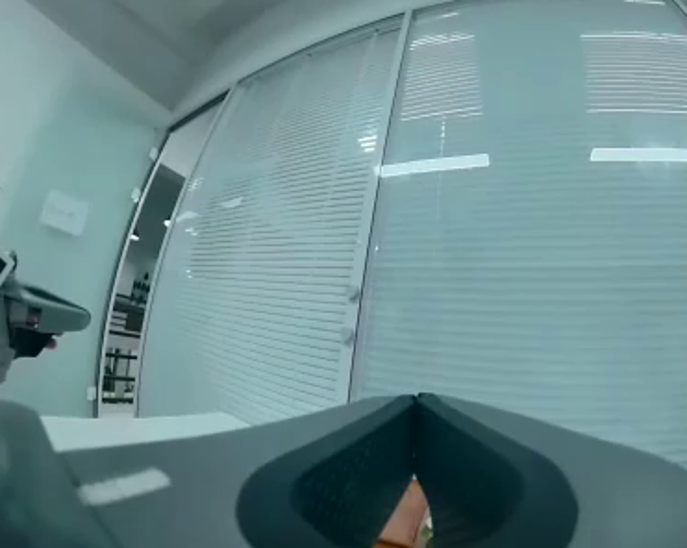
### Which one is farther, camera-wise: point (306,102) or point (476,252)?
point (306,102)

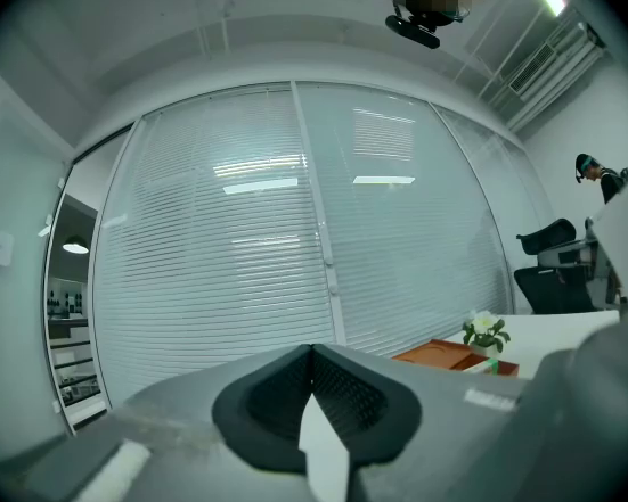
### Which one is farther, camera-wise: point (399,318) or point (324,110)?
point (324,110)

